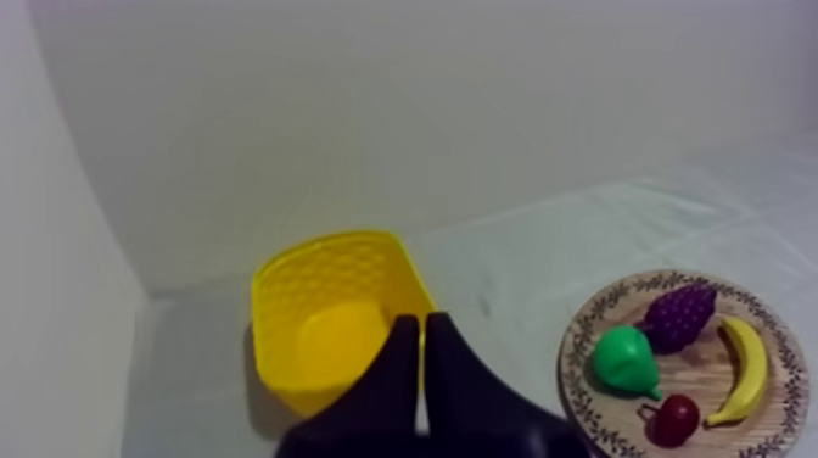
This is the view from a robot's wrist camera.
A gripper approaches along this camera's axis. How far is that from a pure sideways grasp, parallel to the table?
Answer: 35 degrees
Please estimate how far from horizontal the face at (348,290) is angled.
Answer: 76 degrees
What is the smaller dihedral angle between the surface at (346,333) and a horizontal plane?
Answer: 1 degree
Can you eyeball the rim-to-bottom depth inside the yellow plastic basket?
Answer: 106 millimeters
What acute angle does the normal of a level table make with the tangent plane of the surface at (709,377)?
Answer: 89 degrees
